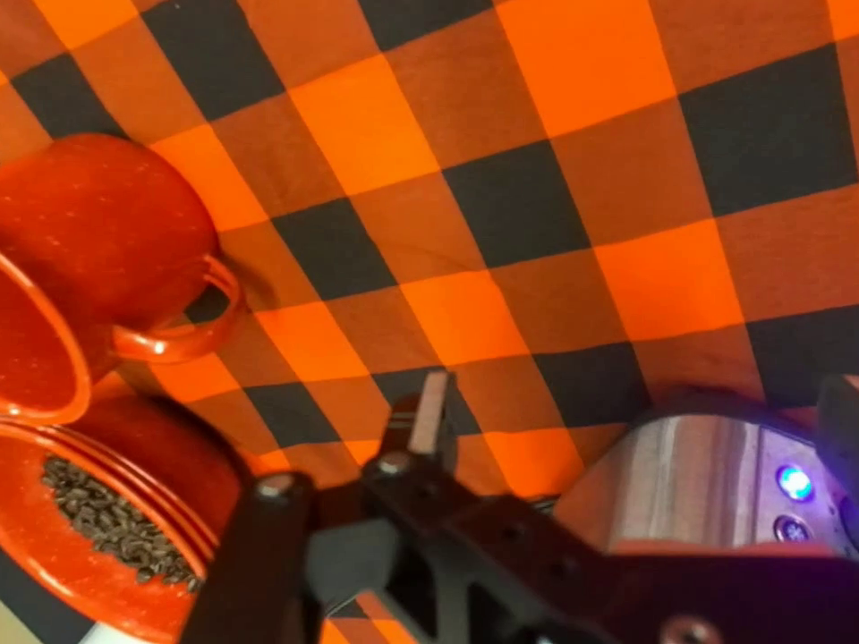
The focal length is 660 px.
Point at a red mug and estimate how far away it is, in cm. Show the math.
Pixel: (78, 242)
Opposite edges: (15, 161), (107, 371)
Size in the image = √((107 − 15)² + (371 − 161)²) = 229 px
True size ≈ 7.9 cm
Distance from the camera = focal length × true size ÷ size in the image = 660 × 7.9 ÷ 229 = 22.8 cm
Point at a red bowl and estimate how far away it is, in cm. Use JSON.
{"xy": [149, 453], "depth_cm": 31.2}
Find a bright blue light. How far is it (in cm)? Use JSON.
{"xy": [794, 481], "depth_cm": 18.4}
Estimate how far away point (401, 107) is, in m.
0.21
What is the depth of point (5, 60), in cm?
24.9
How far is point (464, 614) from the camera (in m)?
0.10
